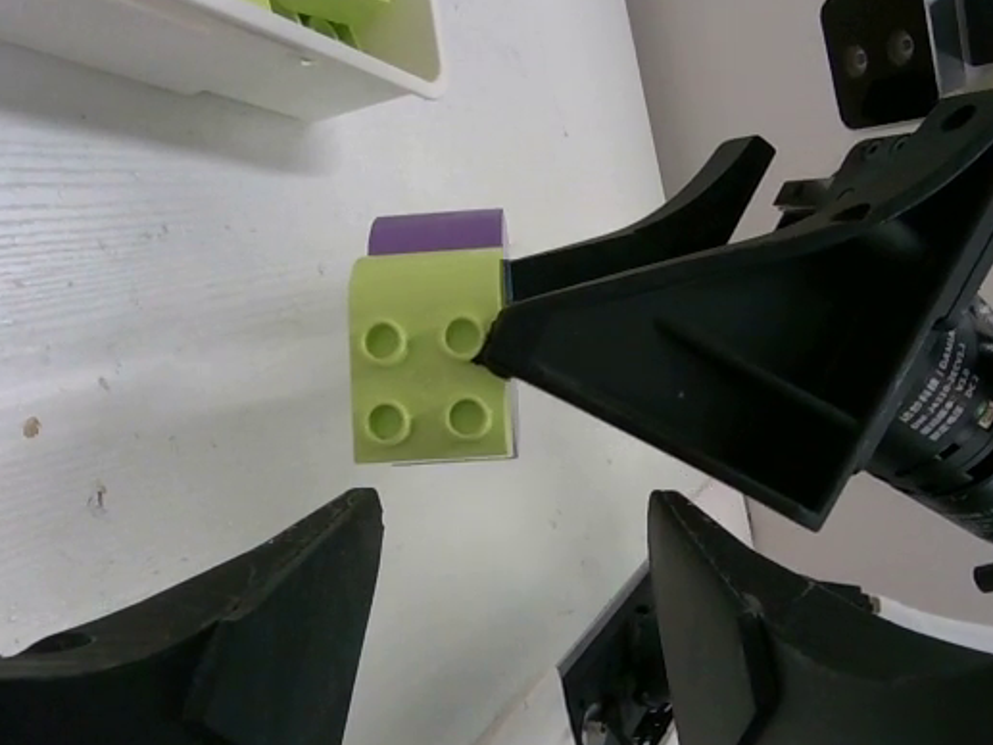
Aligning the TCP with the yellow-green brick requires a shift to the left.
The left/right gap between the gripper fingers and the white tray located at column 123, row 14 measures 11cm to the left.
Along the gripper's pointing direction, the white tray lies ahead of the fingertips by 13cm.
